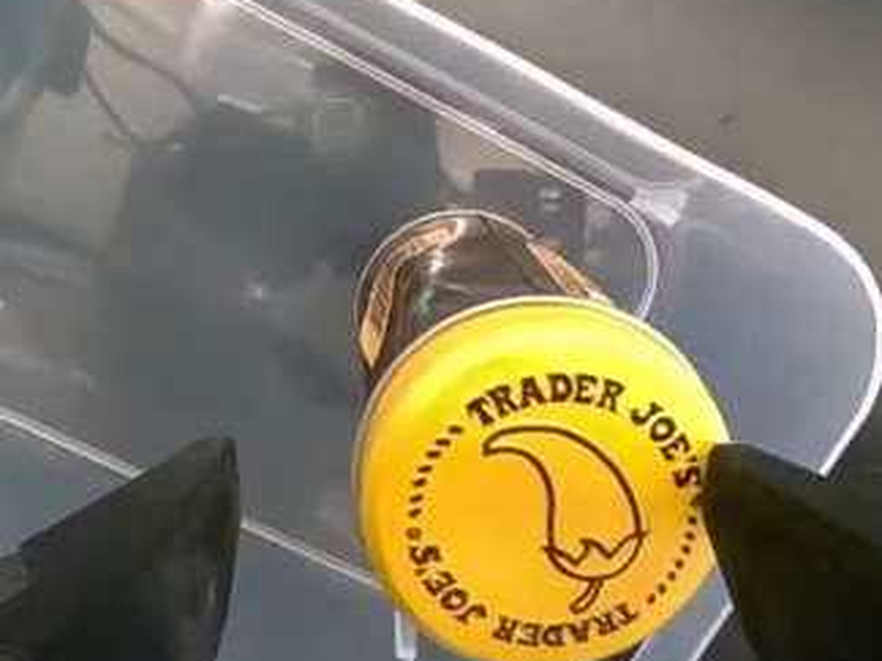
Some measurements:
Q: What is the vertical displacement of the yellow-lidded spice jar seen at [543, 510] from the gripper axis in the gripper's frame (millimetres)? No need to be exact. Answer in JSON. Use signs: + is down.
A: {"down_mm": 4}
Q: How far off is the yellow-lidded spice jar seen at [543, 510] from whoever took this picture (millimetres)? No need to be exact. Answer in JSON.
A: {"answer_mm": 110}
